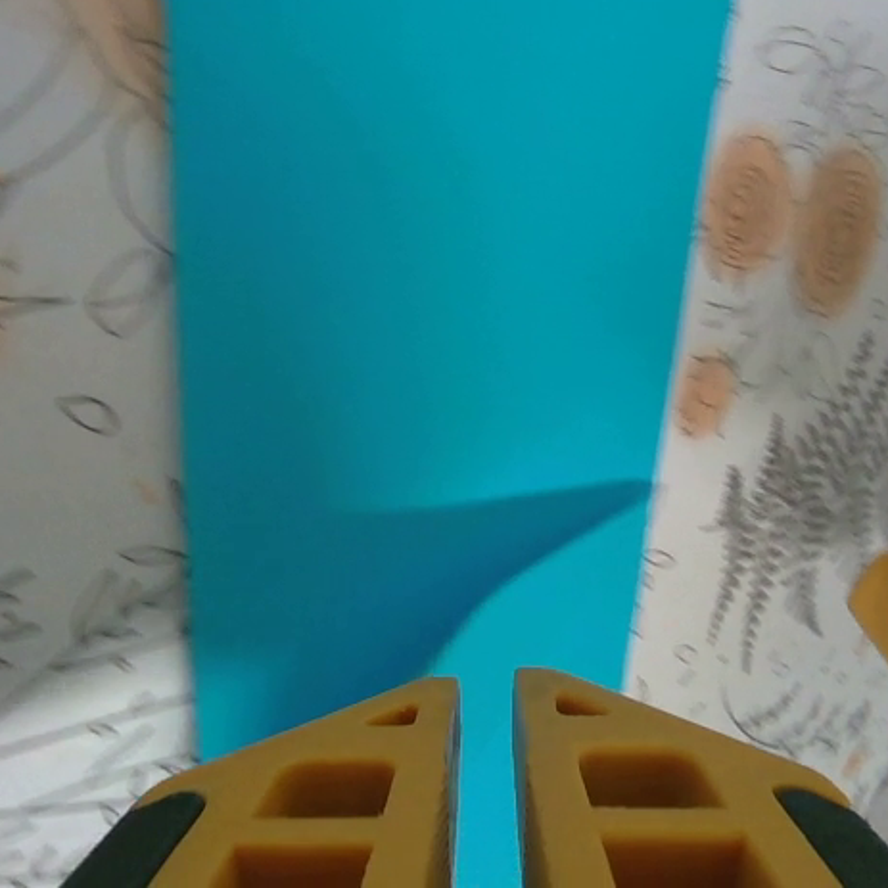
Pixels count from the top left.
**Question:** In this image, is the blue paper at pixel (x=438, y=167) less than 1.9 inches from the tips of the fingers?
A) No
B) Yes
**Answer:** A)

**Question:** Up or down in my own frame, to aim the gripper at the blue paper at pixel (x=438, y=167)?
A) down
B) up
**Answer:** B)

